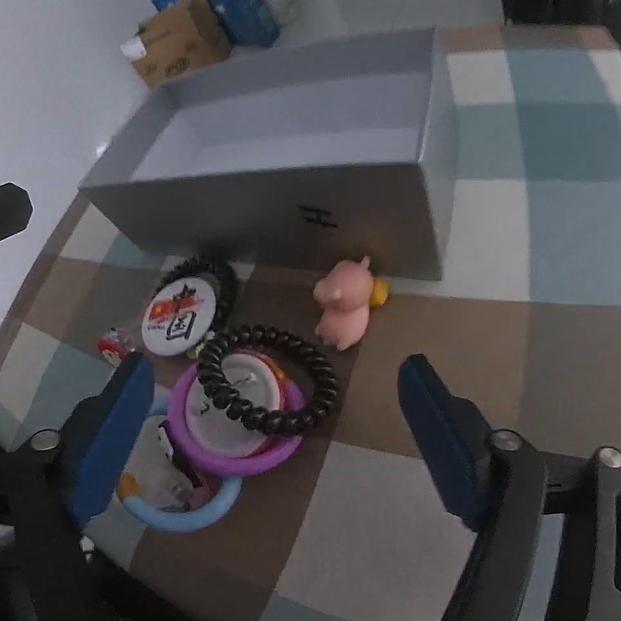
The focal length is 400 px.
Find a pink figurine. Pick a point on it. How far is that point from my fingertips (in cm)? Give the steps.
Where the fingertips would meet: pixel (281, 362), depth ≈ 12.9 cm
Pink figurine: pixel (348, 292), depth ≈ 14.2 cm
Forward = object depth - fingertip depth = 14.2 - 12.9 = 1.3 cm
Right of the fingertips ≈ 2.4 cm
Down from the fingertips ≈ -2.2 cm
Distance = sqrt(forward^2 + right^2 + down^2) = sqrt(1.3^2 + 2.4^2 + (-2.2)^2) = 3.5 cm
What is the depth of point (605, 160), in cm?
13.7
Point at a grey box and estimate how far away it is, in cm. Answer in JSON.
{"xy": [326, 193], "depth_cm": 13.2}
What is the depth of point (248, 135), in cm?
25.3
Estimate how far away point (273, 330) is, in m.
0.154
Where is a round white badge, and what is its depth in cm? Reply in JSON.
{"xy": [180, 315], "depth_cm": 17.8}
